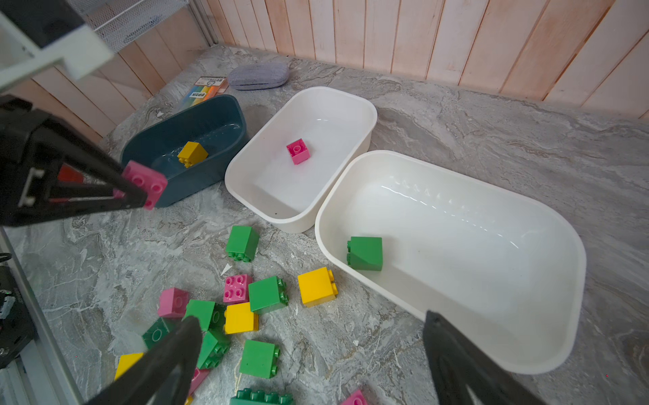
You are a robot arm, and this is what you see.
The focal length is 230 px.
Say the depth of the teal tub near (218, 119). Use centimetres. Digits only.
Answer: 49.3
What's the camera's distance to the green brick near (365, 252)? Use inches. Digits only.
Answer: 10.9
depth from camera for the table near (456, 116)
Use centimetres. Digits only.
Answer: 39.7
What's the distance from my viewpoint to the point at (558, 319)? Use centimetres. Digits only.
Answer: 18.9
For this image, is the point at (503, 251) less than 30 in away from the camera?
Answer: Yes.
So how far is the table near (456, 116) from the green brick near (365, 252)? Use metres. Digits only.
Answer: 0.300
